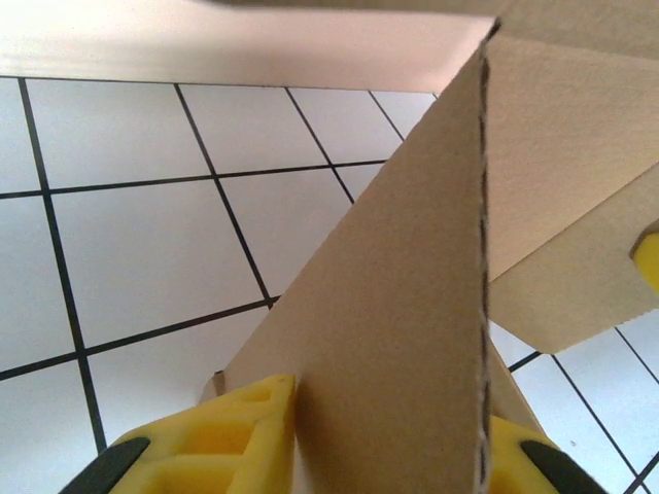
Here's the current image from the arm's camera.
does the raised cardboard panel at (402, 309) sit closer to the lens than pixel (312, 364) does
yes

If you stretched a string from pixel (65, 204) straight to the raised cardboard panel at (402, 309), how long would it be?
around 236 millimeters

Please estimate how far pixel (616, 369) lies from pixel (265, 389).
around 362 millimeters

Would you say pixel (609, 477) is behind pixel (265, 389), depth-wise, from the camera's view?
yes

Looking at this photo, is pixel (616, 369) or pixel (213, 178) farther from where the picture was taken?
pixel (616, 369)

Say the depth of pixel (356, 413).
around 69 millimeters

